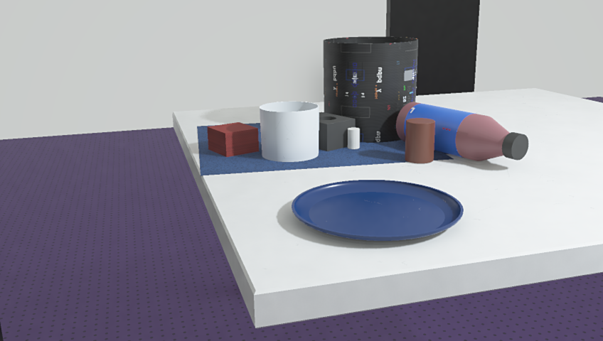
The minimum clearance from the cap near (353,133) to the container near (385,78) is 2.3 centimeters.
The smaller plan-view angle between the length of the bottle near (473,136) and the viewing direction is 33 degrees.
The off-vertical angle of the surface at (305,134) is 1 degree.
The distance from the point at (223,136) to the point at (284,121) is 8.7 centimeters.
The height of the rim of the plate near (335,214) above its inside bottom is 0.8 centimeters.
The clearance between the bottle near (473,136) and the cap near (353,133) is 5.0 centimeters.
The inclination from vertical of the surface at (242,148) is 0 degrees.
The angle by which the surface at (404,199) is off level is 0 degrees.
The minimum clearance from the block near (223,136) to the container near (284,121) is 0.9 centimeters.
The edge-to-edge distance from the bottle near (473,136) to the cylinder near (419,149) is 1.1 centimeters.
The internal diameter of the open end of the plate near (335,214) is 15.0 centimeters.
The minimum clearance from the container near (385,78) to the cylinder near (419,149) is 8.1 centimeters.
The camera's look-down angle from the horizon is 16 degrees.
